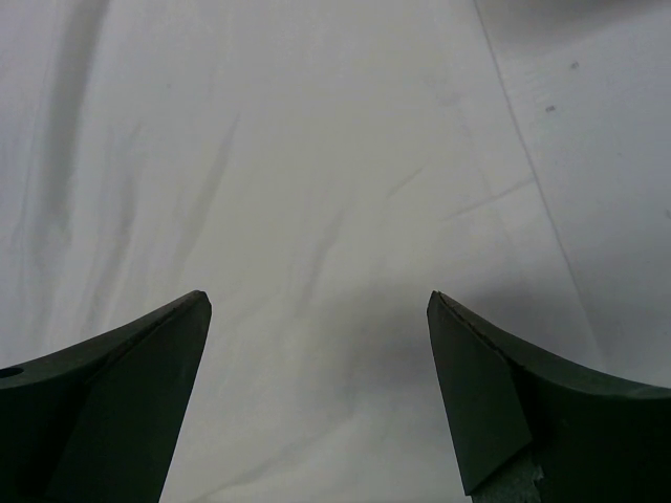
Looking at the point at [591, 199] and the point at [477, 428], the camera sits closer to the point at [477, 428].
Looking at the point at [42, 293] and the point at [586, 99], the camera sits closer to the point at [586, 99].
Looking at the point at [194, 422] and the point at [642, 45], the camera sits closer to the point at [642, 45].
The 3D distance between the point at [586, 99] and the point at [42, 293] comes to 0.387 m.
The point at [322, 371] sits 0.254 m from the camera.
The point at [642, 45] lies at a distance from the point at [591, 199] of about 0.072 m.
